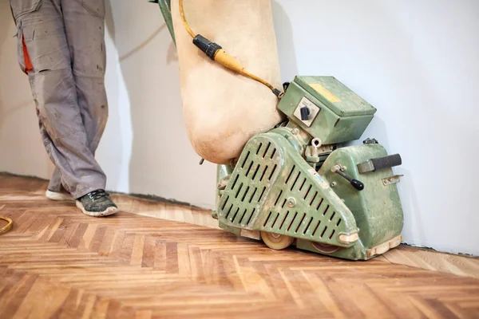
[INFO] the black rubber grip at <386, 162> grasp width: 0.04 m
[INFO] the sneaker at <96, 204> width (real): 0.10 m
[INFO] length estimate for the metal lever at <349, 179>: 0.11 m
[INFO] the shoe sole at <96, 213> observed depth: 2.70 m
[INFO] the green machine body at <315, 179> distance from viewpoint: 2.15 m
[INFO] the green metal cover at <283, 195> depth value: 2.20 m
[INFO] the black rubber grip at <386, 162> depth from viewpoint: 2.24 m
